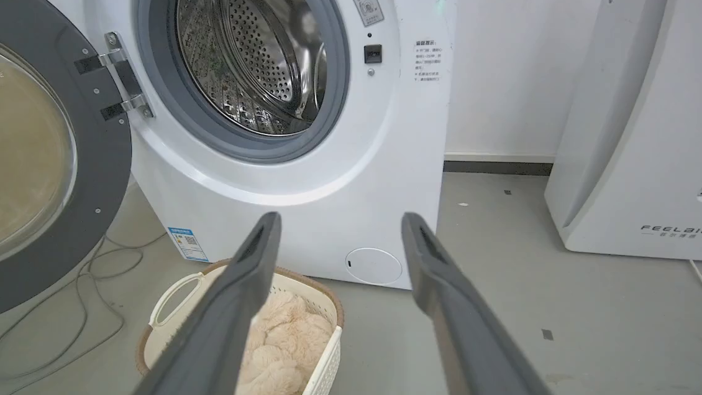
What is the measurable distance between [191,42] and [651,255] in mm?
1033

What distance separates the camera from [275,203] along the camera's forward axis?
1.858 feet

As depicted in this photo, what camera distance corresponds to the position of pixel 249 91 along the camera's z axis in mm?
739

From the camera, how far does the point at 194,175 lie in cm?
57.9

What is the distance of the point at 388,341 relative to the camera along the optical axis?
1.913 ft

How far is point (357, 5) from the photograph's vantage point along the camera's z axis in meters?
0.365

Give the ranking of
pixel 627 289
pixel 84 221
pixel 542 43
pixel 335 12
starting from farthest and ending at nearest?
pixel 542 43
pixel 627 289
pixel 84 221
pixel 335 12

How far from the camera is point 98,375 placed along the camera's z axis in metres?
0.561

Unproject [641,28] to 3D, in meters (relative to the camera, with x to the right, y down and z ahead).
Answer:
(0.433, -0.251, 0.458)

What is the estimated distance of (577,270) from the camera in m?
0.674

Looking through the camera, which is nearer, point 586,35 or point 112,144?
point 112,144

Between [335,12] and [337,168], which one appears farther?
[337,168]

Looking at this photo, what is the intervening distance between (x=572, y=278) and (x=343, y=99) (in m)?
0.613

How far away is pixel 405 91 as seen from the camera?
0.394 metres

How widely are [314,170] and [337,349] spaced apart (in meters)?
0.285

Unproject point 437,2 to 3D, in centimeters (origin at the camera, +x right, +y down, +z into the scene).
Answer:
(9.2, -20.8, 33.2)

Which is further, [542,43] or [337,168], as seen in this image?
[542,43]

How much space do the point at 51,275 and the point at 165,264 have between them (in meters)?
0.377

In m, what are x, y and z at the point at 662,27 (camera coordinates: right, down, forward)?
(0.437, -0.238, 0.427)

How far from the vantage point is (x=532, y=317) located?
1.966 ft

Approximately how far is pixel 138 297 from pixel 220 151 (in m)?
0.467

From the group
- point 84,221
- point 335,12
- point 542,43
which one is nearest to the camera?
point 335,12

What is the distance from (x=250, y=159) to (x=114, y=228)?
0.748 m
